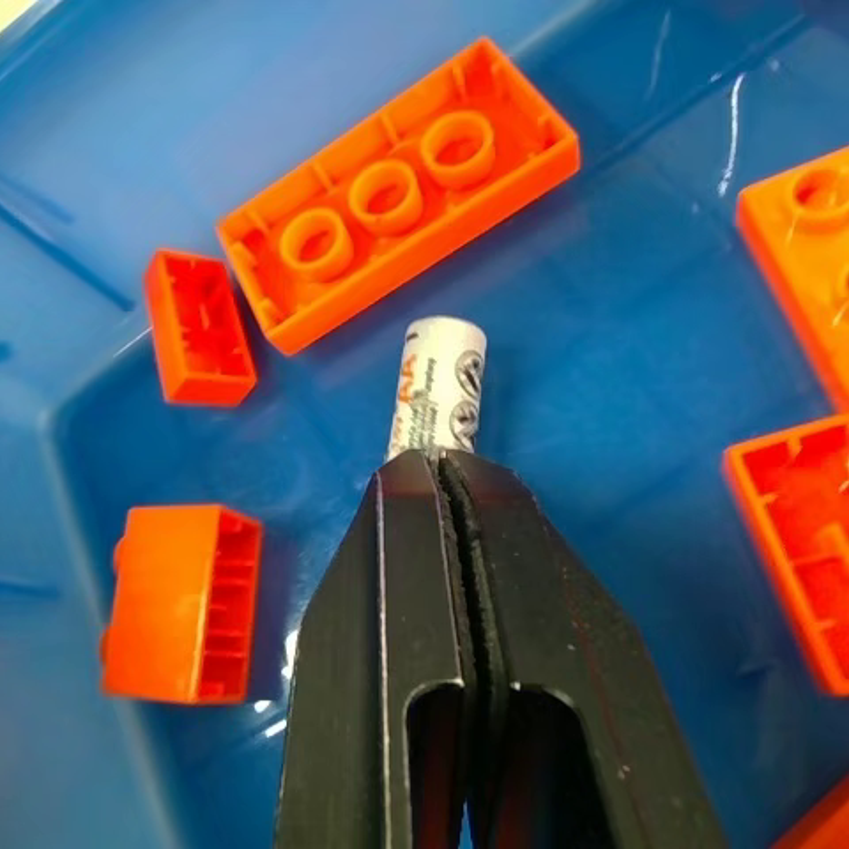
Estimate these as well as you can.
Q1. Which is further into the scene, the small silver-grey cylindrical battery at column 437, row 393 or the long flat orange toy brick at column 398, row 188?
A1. long flat orange toy brick

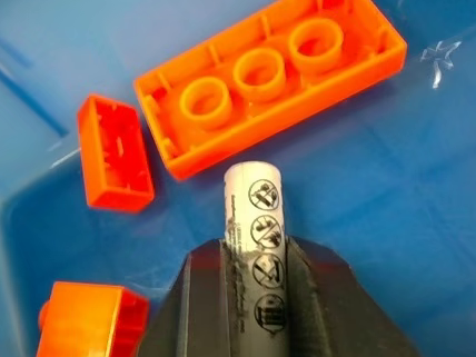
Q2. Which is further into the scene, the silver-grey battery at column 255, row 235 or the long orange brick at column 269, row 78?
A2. long orange brick

